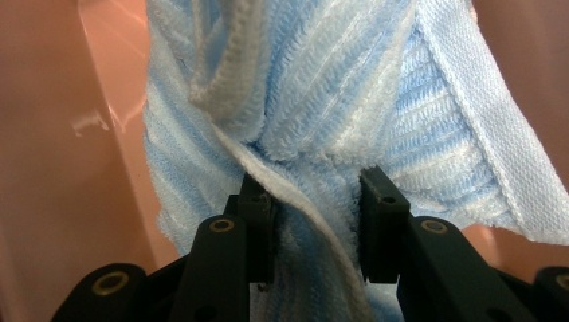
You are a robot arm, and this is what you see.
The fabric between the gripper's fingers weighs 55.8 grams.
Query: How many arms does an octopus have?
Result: Eight arms
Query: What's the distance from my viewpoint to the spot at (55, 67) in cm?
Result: 13.9 centimetres
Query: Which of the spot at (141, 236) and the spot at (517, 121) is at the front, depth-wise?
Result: the spot at (517, 121)
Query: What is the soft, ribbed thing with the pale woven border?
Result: It looks like a terry cloth towel or washcloth.
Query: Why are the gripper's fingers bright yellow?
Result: They're actually black.
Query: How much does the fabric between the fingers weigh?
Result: 55.8 grams
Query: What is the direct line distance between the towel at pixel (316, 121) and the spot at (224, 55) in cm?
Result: 3.1 centimetres
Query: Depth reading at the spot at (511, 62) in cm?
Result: 11.6 centimetres
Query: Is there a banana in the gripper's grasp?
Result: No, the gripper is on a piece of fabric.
